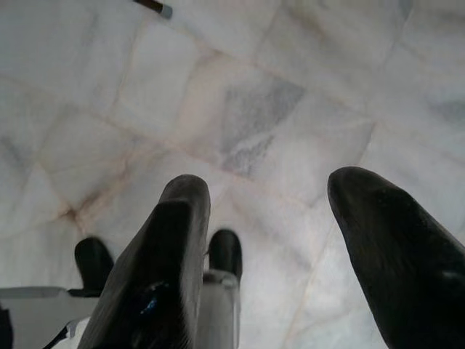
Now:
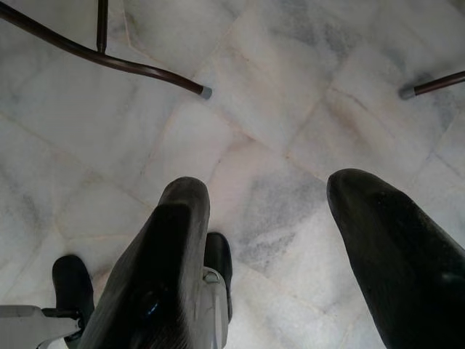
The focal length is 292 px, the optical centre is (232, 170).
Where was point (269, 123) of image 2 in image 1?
[233, 35]
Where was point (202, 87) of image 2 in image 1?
[161, 5]
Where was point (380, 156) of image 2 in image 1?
[346, 52]
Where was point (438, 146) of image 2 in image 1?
[401, 35]
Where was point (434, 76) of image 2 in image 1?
out of view
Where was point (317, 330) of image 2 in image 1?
[306, 223]
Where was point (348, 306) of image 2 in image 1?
hidden
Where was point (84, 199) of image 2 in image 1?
[62, 133]
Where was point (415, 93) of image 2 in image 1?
out of view
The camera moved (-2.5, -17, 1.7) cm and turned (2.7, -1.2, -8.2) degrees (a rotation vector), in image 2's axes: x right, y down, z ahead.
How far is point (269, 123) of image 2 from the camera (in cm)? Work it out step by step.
In image 1: (233, 35)
Lens distortion: small
With the camera's turn undone = (233, 35) rotated by (-2.7, 1.2, 8.2) degrees = (257, 53)
Parallax in y = 53 - 123 = -70 px
Pixels from centre = 53 - 170 = -117 px
Depth = (focal length * move down - pixels from centre * move ahead) / parallax = (292 * (-17) - (-117) * 1.7) / (-70) = (-4964 - (-198.9)) / (-70) = -4765.1 / (-70) = 68.1 cm
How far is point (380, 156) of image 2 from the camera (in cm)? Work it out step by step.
In image 1: (346, 52)
Lens distortion: small
With the camera's turn undone = (346, 52) rotated by (-2.7, 1.2, 8.2) degrees = (366, 84)
Parallax in y = 84 - 156 = -72 px
Pixels from centre = 84 - 170 = -86 px
Depth = (focal length * move down - pixels from centre * move ahead) / parallax = (292 * (-17) - (-86) * 1.7) / (-72) = (-4964 - (-146.2)) / (-72) = -4817.8 / (-72) = 66.9 cm
